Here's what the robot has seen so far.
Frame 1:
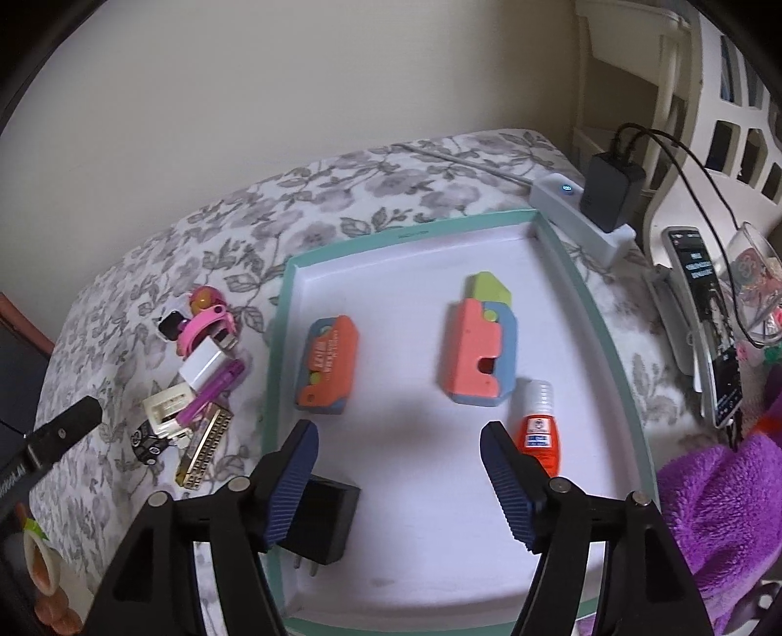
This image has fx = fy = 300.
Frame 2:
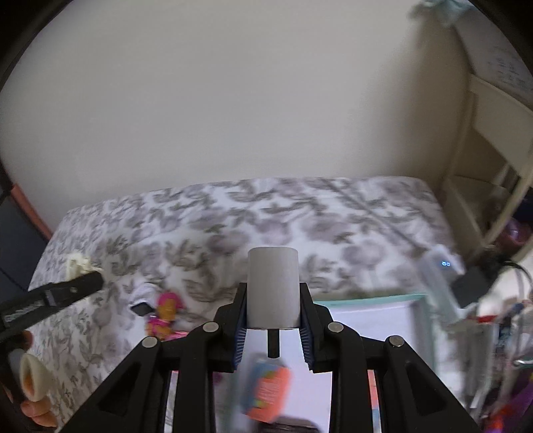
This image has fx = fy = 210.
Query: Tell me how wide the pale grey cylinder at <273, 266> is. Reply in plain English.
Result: Approximately 26 millimetres.
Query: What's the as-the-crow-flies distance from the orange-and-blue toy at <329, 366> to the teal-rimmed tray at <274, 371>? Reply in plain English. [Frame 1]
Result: Somewhere around 43 millimetres.
